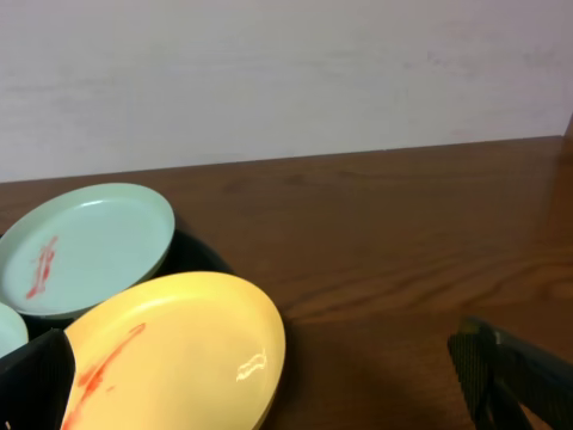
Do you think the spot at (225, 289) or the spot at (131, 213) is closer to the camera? The spot at (225, 289).
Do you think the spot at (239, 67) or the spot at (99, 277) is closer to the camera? The spot at (99, 277).
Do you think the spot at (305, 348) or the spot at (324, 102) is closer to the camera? The spot at (305, 348).
